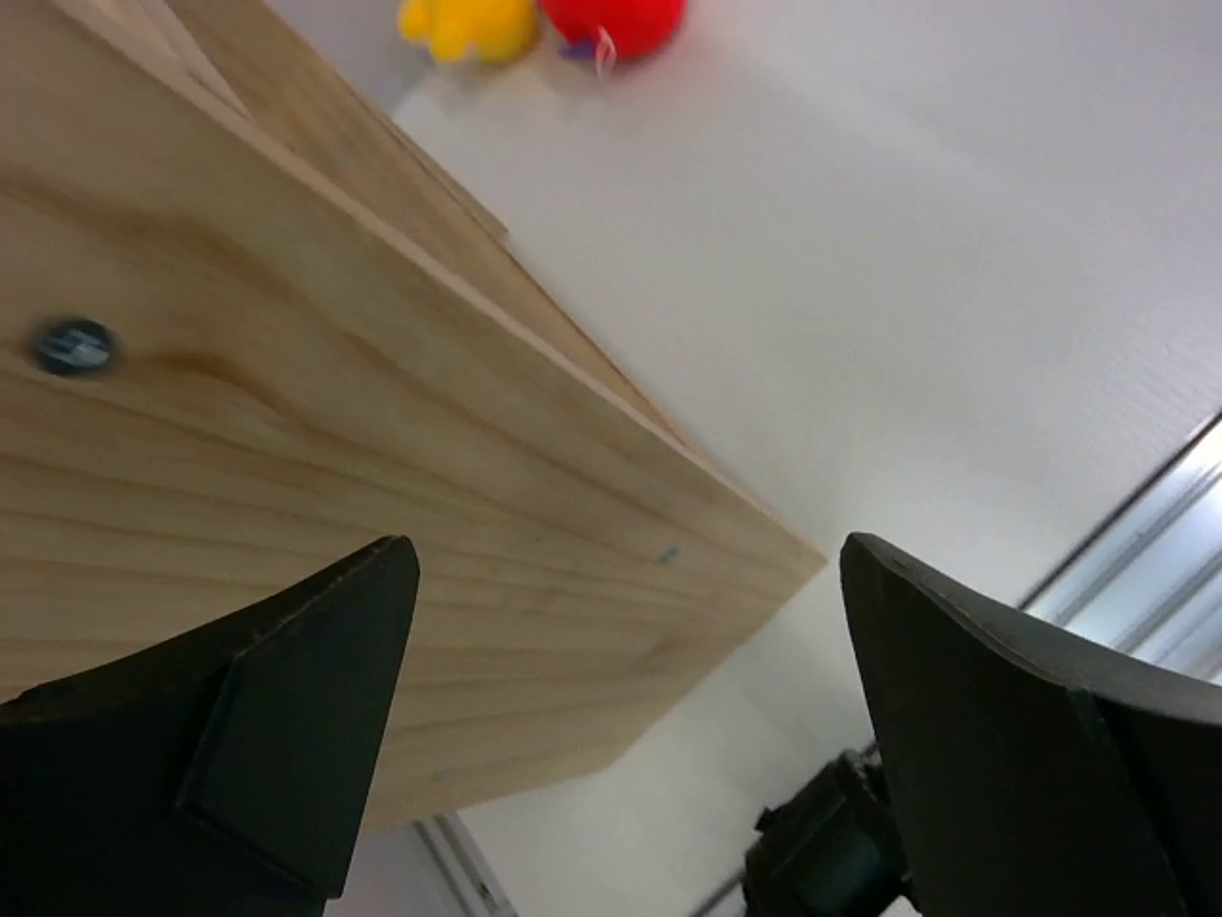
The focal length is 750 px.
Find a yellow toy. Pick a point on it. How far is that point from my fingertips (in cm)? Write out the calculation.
Where the fingertips would meet: pixel (625, 556), depth ≈ 14.9 cm
Yellow toy: pixel (489, 29), depth ≈ 63.6 cm
Ahead = object depth - fingertip depth = 63.6 - 14.9 = 48.7 cm
Right of the fingertips ≈ -11.4 cm
Down from the fingertips ≈ -38.9 cm
Distance = √(ahead² + right² + down²) = √(48.7² + (-11.4)² + (-38.9)²) = 63.4 cm
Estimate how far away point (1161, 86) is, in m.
0.444
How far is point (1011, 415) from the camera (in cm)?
43.5
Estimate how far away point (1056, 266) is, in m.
0.444
